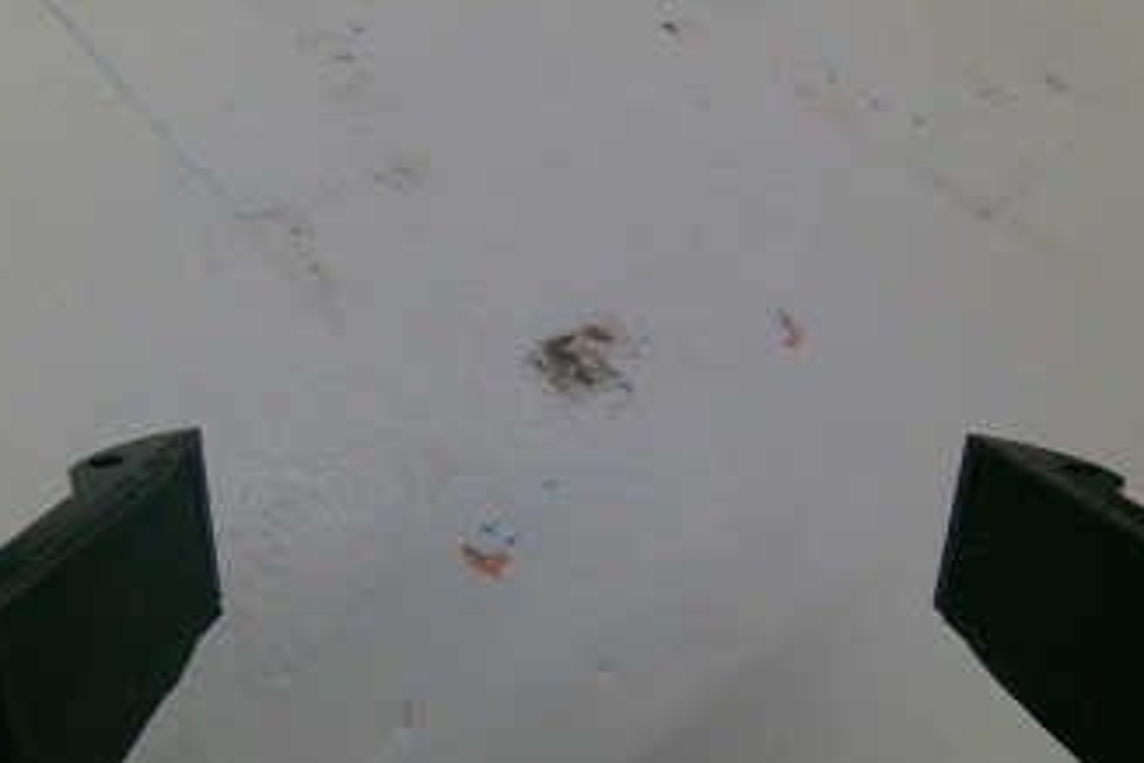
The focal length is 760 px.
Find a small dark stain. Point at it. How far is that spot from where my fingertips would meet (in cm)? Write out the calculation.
Where the fingertips would meet: pixel (570, 462), depth ≈ 11.2 cm
Small dark stain: pixel (575, 358), depth ≈ 17.2 cm
Ahead = object depth − fingertip depth = 17.2 − 11.2 = 6.0 cm
Right of the fingertips ≈ 0.7 cm
Down from the fingertips ≈ -2.0 cm
Distance = √(ahead² + right² + down²) = √(6.0² + 0.7² + (-2.0)²) = 6.4 cm
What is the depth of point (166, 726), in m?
0.119
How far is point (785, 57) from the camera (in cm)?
26.4
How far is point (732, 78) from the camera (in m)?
0.251
